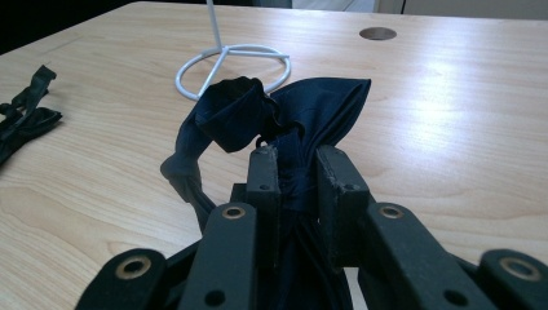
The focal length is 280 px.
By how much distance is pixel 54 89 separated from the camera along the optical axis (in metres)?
0.347

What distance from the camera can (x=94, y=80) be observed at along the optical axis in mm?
355

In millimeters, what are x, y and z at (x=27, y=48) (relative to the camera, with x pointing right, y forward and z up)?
(-408, 464, 177)

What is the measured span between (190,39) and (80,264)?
355 millimetres

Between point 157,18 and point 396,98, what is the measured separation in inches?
18.43

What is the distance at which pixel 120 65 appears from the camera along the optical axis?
38.3cm

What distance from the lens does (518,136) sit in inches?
8.68

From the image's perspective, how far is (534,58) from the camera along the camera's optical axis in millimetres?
304

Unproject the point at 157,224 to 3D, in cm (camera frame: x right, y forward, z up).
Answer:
(-7.8, 18.9, -4.7)

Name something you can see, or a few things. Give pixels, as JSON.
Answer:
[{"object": "dark blue bow tie", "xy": [304, 116]}]

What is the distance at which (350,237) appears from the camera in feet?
0.259

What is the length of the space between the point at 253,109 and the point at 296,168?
1.24 inches

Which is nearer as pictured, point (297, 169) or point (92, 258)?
point (297, 169)

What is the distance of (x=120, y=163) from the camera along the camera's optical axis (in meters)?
0.236

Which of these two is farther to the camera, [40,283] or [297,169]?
[40,283]

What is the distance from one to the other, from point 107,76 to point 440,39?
0.430 metres

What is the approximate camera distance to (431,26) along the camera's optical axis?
391 mm

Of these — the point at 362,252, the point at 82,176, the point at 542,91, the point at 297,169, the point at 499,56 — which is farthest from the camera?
the point at 499,56
